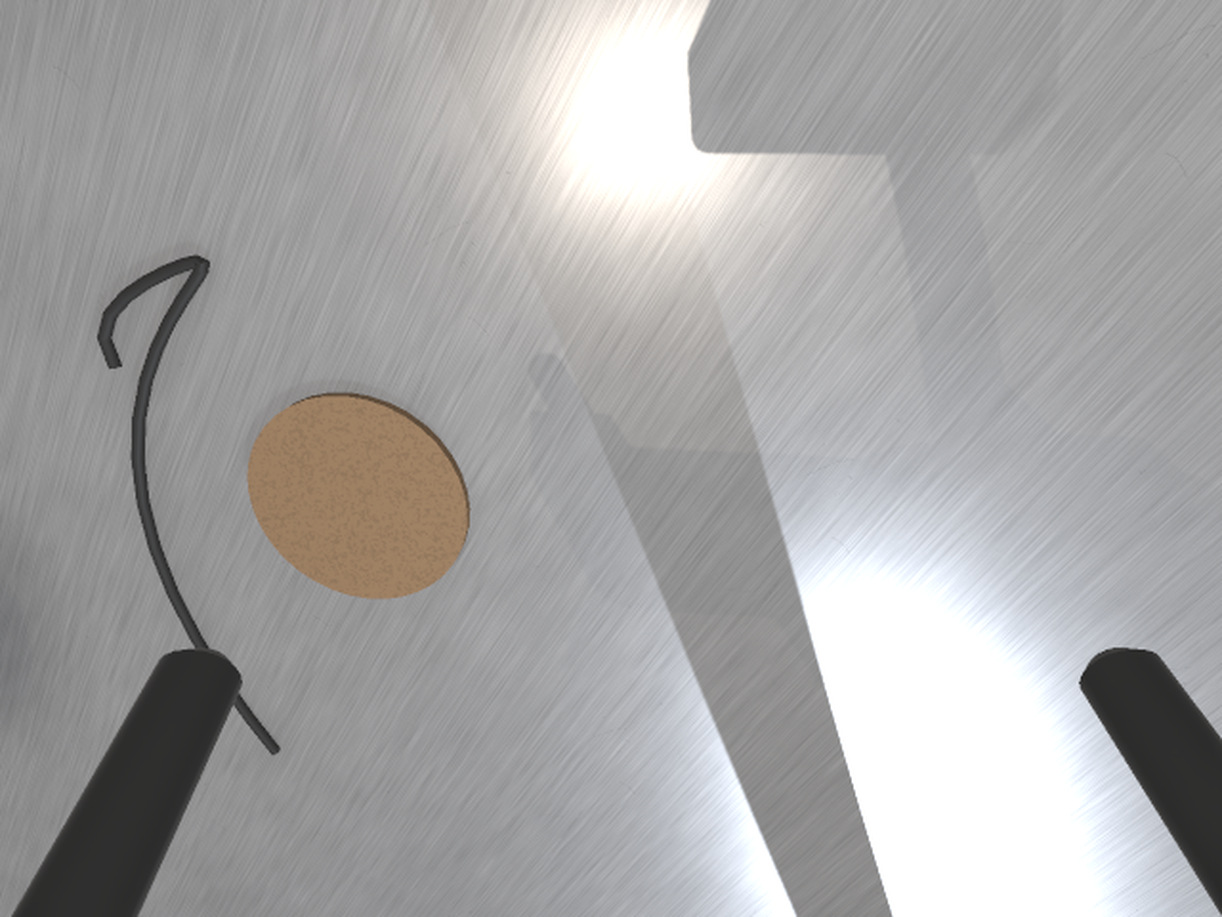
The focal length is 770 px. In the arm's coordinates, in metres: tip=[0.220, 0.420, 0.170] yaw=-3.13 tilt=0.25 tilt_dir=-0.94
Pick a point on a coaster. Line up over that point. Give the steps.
Coaster: at (359, 495)
Spot straight below the gripper: (696, 325)
Gap right in the picture ≈ -0.125 m
Gap up in the picture ≈ -0.072 m
Picture right, in the arm's axes = (cos(yaw), sin(yaw)) = (cos(-3.13), sin(-3.13)) = (-1.000, -0.012)
Picture up, in the arm's axes = (-sin(yaw), cos(yaw)) = (0.012, -1.000)
Move = gap right * picture right + gap up * picture up = -0.125 * (-1.000, -0.012) + (-0.072) * (0.012, -1.000) = (0.124, 0.073) m
New position = tip + move = (0.220, 0.420) + (0.124, 0.073) = (0.344, 0.493) m
Length of the move = sqrt(0.124^2 + 0.073^2) = 0.144 m
Lined up to begin with (within 0.02 m)? 0.144 >= 0.02, so no
